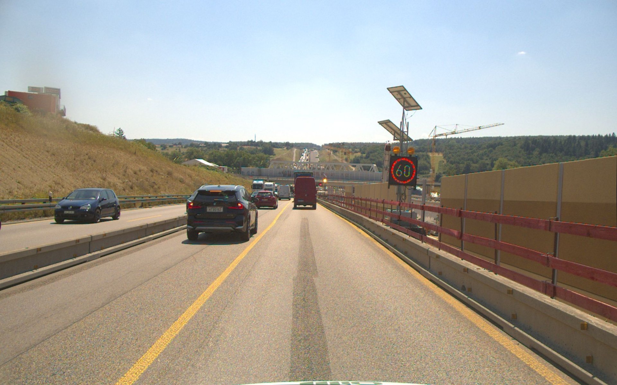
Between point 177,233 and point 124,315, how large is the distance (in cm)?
1180

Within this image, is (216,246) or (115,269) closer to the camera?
(115,269)

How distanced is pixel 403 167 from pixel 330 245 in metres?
11.8

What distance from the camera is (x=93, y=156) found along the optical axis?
56.1 m

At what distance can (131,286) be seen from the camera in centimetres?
812

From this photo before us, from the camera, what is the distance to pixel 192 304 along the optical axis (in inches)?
274

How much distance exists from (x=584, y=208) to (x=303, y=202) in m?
29.1

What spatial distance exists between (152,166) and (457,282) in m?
73.5

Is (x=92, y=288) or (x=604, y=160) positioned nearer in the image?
(x=92, y=288)

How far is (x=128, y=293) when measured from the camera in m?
7.47

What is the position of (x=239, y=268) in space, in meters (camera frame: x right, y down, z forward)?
(-1.41, 1.45, 9.98)

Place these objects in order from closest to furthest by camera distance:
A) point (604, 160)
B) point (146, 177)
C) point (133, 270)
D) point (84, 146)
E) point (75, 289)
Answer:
point (75, 289) < point (133, 270) < point (604, 160) < point (84, 146) < point (146, 177)

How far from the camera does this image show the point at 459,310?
681 cm

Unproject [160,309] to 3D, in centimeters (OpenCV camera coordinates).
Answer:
(-193, 145, 657)

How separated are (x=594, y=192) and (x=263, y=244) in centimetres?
972

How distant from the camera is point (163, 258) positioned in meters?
11.4

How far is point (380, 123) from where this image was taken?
27.0 metres

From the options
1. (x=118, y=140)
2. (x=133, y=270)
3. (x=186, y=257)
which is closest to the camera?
(x=133, y=270)

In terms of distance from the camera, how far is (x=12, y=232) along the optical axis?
10.1 meters

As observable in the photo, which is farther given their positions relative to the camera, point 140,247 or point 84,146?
point 84,146

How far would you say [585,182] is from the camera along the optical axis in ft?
51.5

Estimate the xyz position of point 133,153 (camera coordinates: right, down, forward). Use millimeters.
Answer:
(-26481, -4990, 76432)

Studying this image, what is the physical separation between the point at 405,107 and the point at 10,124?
35.1 metres
